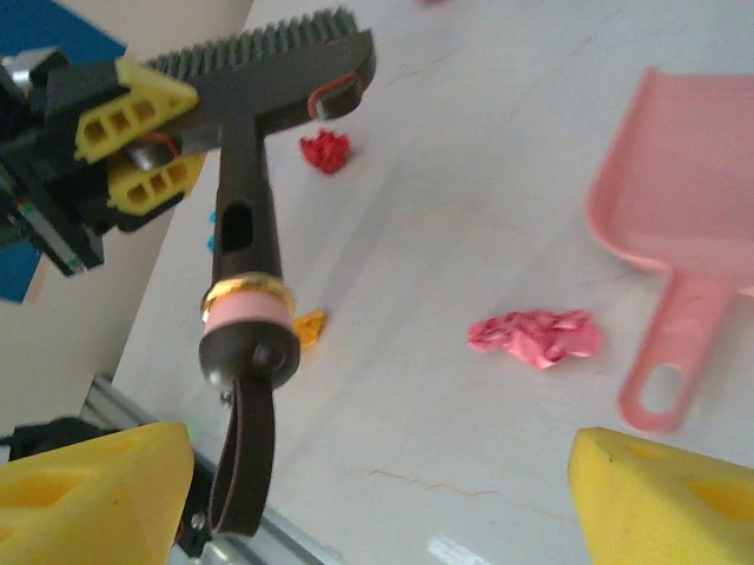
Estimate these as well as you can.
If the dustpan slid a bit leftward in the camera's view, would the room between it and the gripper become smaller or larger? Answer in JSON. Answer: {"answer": "smaller"}
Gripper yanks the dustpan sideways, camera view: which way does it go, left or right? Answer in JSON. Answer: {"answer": "left"}
